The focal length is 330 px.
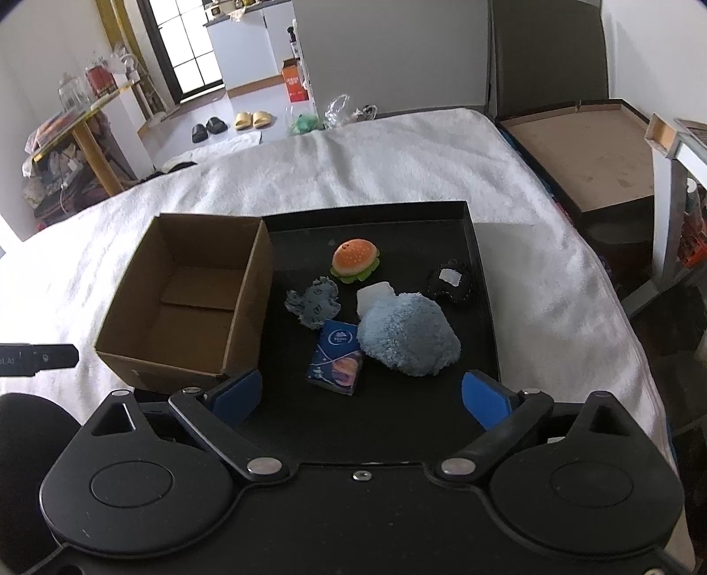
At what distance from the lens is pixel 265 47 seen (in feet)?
6.065

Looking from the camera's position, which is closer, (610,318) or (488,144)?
(610,318)

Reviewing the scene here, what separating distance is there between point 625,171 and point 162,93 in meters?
3.340

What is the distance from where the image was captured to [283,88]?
2002 mm

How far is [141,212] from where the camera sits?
1.894 ft

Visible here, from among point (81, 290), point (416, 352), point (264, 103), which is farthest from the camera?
point (264, 103)

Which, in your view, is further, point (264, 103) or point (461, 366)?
point (264, 103)

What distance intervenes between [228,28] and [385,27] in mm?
1448

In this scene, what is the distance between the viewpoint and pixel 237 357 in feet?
0.853

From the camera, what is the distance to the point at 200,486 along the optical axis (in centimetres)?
4.6

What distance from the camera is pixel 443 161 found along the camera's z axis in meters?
0.495

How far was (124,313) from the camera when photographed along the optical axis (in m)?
0.271

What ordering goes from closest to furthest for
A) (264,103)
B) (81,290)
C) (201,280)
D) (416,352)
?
1. (416,352)
2. (201,280)
3. (81,290)
4. (264,103)

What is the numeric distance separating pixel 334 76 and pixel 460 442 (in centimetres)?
146.7

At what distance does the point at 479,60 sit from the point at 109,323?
5.468 ft

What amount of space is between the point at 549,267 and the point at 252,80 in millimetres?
2590

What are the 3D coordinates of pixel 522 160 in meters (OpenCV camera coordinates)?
(0.259, -0.214, 0.463)

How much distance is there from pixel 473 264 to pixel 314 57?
4.265 feet

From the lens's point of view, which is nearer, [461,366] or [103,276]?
[461,366]

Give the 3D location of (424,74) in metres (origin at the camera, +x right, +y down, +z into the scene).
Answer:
(0.281, -0.996, 1.257)

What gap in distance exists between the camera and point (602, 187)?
424mm

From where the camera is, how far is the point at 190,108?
222.3 cm

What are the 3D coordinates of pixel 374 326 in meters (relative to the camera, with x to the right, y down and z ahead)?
(0.009, 0.028, 0.270)
